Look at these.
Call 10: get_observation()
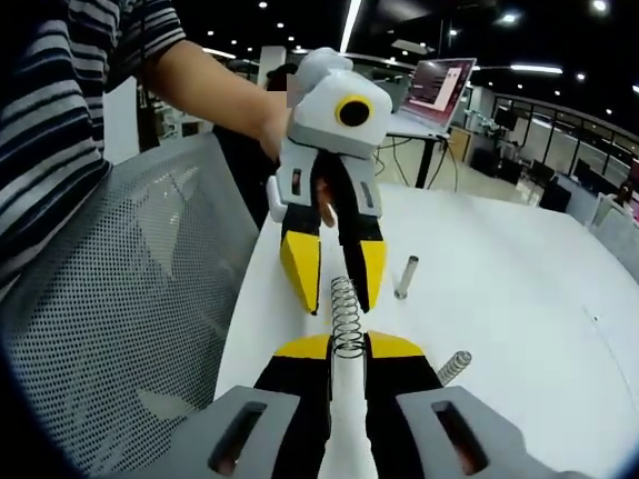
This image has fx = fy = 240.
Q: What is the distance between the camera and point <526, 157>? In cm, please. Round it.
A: 364 cm
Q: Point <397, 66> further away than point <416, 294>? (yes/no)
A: Yes
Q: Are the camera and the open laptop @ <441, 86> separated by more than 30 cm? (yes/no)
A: Yes
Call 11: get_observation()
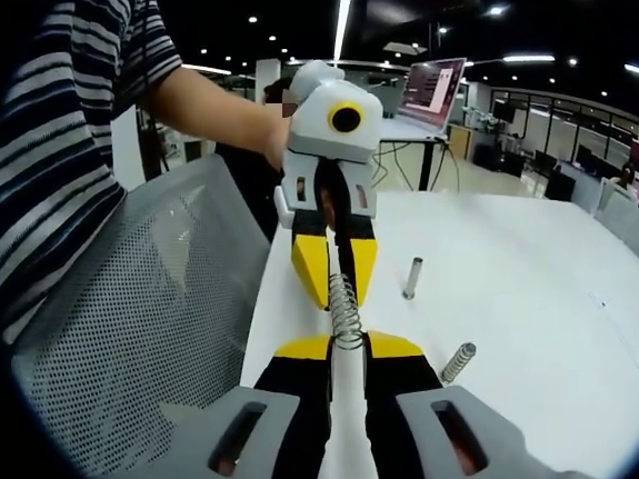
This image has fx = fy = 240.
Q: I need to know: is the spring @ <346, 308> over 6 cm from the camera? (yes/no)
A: Yes
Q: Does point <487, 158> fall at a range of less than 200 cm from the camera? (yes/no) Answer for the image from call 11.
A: No
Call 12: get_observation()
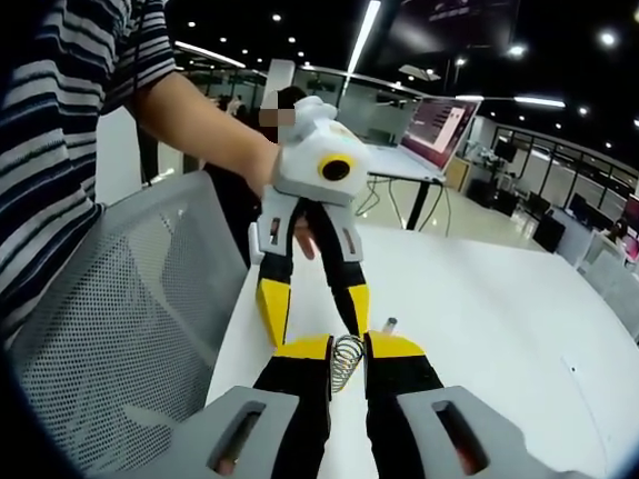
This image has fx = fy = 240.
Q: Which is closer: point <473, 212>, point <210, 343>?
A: Point <210, 343>
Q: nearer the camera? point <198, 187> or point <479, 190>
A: Point <198, 187>
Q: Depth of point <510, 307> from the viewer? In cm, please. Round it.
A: 36 cm
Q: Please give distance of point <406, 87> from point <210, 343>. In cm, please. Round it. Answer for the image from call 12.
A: 638 cm
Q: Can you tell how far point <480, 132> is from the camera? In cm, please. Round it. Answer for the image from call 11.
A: 388 cm
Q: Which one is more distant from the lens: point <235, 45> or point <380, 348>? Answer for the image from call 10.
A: Point <235, 45>
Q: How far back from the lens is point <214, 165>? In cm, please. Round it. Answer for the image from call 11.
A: 30 cm
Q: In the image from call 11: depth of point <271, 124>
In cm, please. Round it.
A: 25 cm
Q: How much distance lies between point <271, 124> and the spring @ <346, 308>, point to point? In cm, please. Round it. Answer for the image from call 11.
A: 22 cm
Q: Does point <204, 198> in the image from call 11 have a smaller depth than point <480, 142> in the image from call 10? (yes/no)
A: Yes
